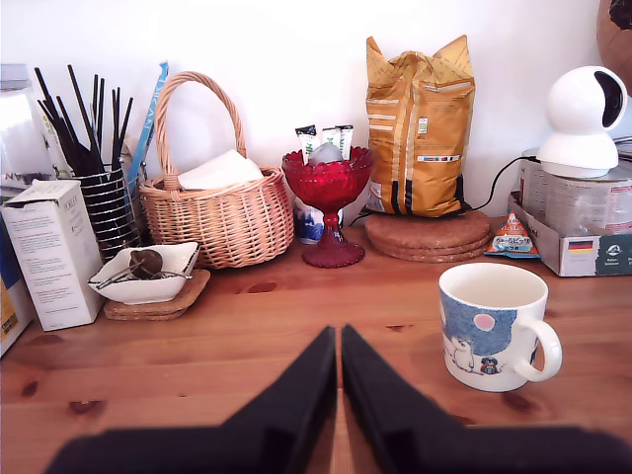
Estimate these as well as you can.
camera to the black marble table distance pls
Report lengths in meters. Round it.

Not in view

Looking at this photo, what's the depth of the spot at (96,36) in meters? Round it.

0.67

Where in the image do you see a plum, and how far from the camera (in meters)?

Not in frame

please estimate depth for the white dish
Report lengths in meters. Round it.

0.52

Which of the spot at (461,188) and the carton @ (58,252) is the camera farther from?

spot at (461,188)

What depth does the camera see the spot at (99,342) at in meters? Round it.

0.48

